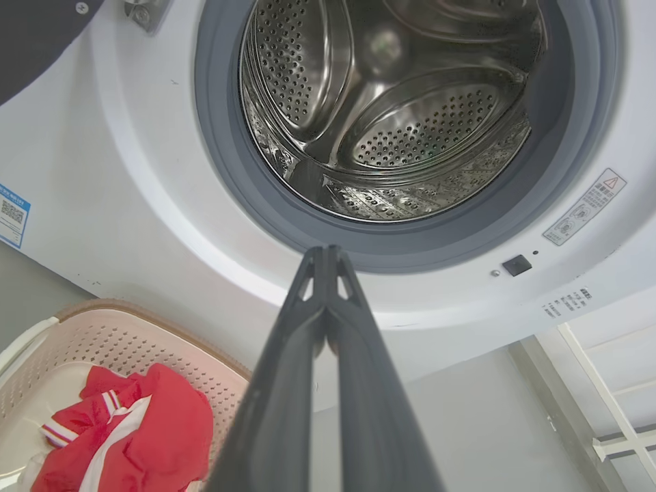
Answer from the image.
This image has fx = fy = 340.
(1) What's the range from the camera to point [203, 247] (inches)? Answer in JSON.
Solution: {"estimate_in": 15.6}
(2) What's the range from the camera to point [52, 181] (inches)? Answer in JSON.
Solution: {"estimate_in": 14.0}
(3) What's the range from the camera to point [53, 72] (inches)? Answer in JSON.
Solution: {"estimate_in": 10.9}
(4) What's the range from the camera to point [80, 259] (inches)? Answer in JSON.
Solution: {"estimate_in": 17.1}
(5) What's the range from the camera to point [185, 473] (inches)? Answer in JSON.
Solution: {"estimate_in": 14.5}
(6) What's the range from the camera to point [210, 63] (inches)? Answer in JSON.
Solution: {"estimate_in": 10.8}
